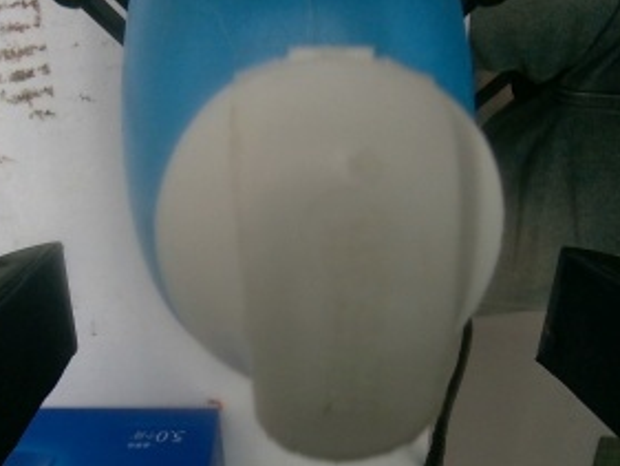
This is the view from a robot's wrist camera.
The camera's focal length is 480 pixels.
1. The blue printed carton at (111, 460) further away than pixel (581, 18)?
nope
